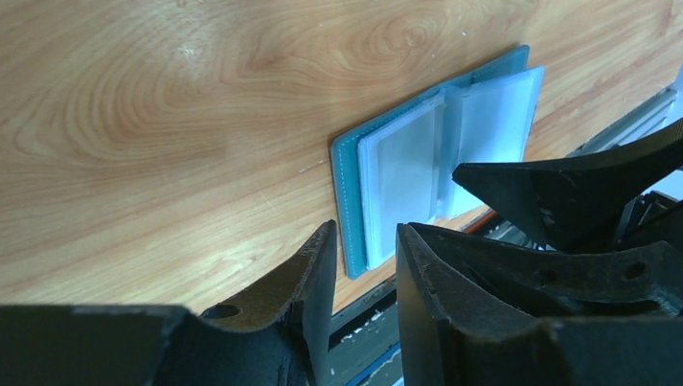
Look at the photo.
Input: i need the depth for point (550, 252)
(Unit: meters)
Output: 0.165 meters.
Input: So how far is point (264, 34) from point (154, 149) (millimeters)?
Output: 56 millimeters.
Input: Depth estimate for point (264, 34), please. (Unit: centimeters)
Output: 15.0 centimeters.
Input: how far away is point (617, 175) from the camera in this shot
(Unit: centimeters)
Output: 18.6 centimeters.
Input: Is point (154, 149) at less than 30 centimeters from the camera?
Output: Yes.
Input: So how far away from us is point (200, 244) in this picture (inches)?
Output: 7.0 inches.
